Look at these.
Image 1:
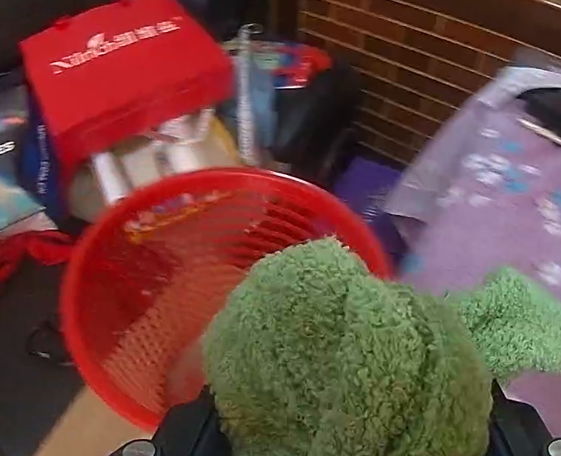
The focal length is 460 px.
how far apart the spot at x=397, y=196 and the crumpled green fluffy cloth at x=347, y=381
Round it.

about 25 in

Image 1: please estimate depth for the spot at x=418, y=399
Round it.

about 3 in

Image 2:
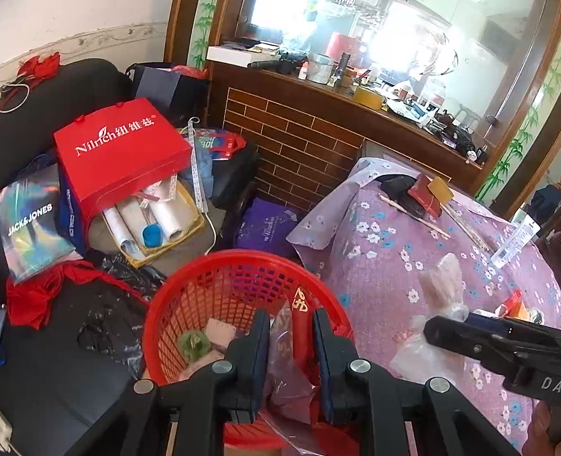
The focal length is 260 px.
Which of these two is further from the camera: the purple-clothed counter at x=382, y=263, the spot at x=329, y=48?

the spot at x=329, y=48

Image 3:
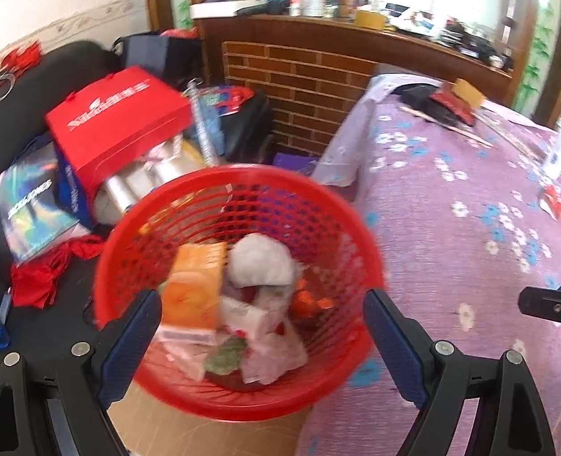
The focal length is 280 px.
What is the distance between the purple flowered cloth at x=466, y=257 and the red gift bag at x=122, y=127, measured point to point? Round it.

about 29 in

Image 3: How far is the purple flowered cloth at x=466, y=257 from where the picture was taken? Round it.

about 9 in

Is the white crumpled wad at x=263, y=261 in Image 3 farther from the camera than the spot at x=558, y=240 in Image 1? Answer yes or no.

no

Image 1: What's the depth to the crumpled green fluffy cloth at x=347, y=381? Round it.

about 3 in

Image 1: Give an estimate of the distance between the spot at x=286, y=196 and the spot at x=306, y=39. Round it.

about 38 in

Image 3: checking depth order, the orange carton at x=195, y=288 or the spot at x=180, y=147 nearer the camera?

the orange carton at x=195, y=288

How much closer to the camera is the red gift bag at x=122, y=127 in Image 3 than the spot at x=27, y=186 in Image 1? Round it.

6 in

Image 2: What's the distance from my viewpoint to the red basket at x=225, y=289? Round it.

about 12 in

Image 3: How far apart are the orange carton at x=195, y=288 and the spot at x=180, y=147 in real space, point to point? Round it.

about 22 in

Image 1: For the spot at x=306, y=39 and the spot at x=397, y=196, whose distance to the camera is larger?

the spot at x=306, y=39

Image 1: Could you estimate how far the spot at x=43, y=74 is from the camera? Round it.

about 29 in

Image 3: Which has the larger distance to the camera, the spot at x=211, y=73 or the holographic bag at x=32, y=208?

the spot at x=211, y=73

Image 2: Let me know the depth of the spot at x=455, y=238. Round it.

about 20 in

